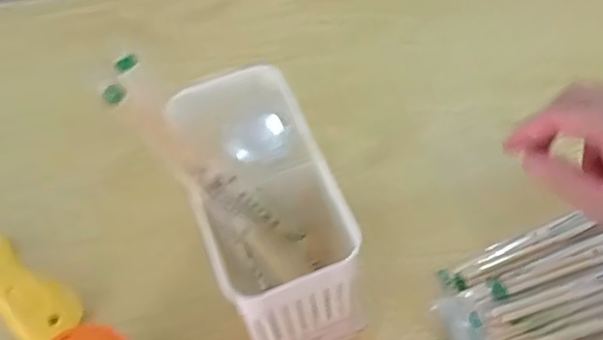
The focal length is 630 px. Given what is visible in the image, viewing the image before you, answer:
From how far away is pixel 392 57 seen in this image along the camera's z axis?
589mm

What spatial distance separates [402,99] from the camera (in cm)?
57.9

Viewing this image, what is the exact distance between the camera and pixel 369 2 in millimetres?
600

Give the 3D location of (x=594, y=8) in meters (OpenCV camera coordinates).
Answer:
(0.290, -0.160, 0.602)

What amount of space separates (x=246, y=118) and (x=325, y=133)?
19.3 centimetres

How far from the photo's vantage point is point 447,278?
1.441ft

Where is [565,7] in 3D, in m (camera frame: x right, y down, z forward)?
(0.263, -0.162, 0.606)

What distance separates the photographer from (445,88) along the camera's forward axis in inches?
22.58

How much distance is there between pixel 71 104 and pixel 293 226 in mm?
346

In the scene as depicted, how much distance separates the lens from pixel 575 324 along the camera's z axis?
1.280 ft

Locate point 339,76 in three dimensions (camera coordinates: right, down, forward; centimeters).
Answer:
(3.6, -8.8, 58.8)

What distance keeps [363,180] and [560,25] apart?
10.03 inches

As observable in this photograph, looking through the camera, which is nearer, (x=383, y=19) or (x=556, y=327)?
(x=556, y=327)

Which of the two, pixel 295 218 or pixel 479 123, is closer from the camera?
pixel 295 218

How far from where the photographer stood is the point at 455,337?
407 mm

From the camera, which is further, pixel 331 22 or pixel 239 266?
pixel 331 22

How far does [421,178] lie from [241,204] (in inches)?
9.05

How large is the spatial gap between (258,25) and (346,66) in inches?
3.61

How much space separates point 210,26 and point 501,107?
0.275 m

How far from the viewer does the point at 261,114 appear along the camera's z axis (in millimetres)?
388

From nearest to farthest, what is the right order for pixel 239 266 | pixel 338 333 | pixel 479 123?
pixel 239 266 < pixel 338 333 < pixel 479 123

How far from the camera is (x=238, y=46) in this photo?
0.582 m

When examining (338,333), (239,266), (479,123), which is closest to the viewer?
(239,266)
